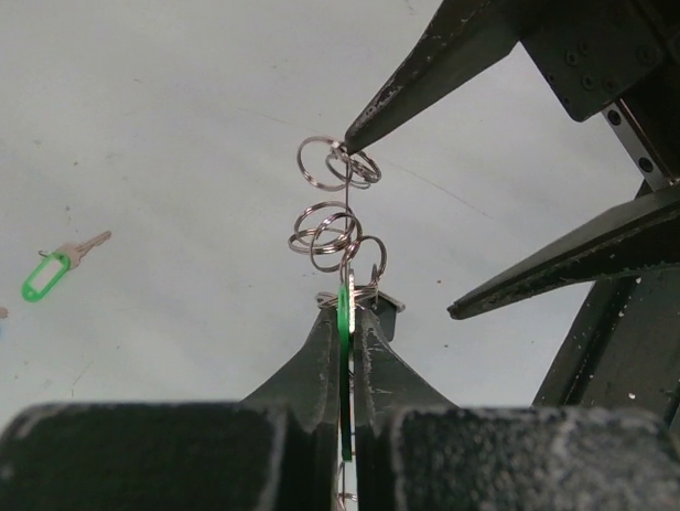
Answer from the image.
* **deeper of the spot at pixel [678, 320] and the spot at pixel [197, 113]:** the spot at pixel [197, 113]
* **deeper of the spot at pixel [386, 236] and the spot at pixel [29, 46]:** the spot at pixel [29, 46]
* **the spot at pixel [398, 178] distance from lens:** 0.418 metres
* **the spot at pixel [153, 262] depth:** 0.412 metres
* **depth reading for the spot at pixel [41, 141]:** 0.467 metres
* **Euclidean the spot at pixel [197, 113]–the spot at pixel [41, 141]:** 0.156 metres
